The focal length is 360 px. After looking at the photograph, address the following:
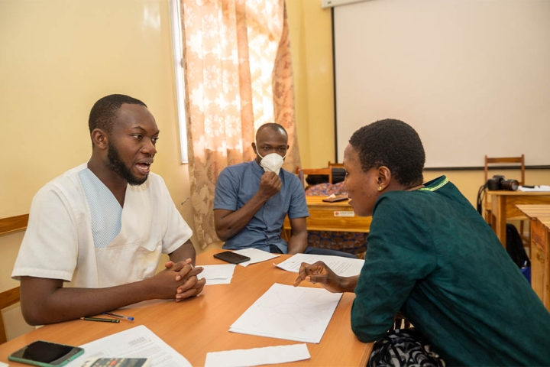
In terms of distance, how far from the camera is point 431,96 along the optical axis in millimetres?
4527

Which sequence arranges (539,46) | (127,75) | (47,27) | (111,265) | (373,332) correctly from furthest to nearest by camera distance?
(539,46), (127,75), (47,27), (111,265), (373,332)

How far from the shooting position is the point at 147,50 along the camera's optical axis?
2.20 metres

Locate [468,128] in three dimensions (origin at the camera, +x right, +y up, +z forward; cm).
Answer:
(240, 68, 442)

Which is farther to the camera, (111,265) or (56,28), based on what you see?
(56,28)

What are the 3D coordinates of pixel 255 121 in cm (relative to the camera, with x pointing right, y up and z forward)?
(-19, 59, 341)

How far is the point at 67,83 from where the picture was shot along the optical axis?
1682 mm

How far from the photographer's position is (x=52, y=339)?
0.91 metres

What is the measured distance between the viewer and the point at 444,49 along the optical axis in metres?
4.41

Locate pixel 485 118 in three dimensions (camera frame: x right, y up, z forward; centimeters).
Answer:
(256, 80, 435)

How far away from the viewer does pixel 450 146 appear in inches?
178

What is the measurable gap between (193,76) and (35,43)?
41.8 inches

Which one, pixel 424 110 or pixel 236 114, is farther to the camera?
pixel 424 110

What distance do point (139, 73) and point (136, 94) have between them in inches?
5.4

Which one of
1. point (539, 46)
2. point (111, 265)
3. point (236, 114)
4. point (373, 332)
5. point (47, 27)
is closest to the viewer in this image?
point (373, 332)

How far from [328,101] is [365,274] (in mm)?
4380

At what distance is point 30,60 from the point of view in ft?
4.95

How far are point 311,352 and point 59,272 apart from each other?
2.41ft

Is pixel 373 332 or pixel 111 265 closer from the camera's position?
pixel 373 332

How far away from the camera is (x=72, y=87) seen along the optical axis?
171 cm

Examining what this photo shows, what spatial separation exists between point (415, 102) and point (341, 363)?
14.4 feet

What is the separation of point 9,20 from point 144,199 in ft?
2.98

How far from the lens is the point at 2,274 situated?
1.41 metres
